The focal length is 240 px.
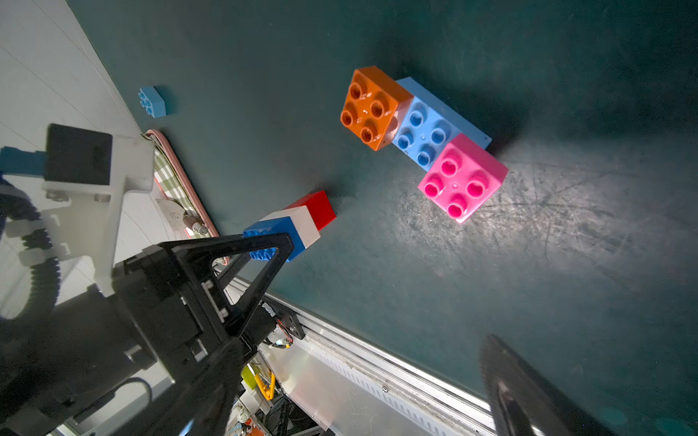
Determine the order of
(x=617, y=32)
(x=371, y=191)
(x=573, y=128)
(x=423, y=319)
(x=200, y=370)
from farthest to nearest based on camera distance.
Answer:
(x=423, y=319), (x=371, y=191), (x=573, y=128), (x=617, y=32), (x=200, y=370)

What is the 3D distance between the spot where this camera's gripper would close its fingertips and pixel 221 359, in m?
0.047

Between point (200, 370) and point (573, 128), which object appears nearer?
point (200, 370)

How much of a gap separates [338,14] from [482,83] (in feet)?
0.354

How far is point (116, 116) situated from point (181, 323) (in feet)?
2.258

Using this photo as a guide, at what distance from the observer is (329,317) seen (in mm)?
390

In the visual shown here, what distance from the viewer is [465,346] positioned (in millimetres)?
233

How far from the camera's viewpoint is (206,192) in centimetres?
48.3

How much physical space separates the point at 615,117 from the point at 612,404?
0.614 ft

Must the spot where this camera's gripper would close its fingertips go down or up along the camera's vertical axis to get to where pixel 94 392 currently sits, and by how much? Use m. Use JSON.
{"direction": "down", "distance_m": 0.042}

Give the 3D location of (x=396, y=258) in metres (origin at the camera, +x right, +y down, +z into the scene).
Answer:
(0.044, 0.039, 0.238)

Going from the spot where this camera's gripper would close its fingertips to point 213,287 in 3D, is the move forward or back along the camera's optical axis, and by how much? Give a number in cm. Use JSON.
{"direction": "forward", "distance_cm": 5.7}

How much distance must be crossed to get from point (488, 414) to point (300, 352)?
40.8 centimetres

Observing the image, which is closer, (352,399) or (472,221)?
(472,221)

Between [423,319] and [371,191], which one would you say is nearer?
[371,191]

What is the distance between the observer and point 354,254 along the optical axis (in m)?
0.277

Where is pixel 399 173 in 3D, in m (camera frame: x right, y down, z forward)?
(0.038, -0.031, 0.196)

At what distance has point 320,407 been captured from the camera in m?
0.661

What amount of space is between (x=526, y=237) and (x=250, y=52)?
11.01 inches

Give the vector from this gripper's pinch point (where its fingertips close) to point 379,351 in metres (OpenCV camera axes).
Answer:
(0.037, 0.124, 0.241)

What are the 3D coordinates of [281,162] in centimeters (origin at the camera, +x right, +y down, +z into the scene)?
(-8.2, -5.8, 28.6)

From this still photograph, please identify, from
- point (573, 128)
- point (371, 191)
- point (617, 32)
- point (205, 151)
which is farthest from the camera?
point (205, 151)

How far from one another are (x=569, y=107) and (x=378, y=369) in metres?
0.365

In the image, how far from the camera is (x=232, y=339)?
9.4 cm

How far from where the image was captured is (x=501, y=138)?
143mm

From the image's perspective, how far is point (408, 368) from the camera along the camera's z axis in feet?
1.017

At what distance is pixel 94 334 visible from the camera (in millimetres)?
131
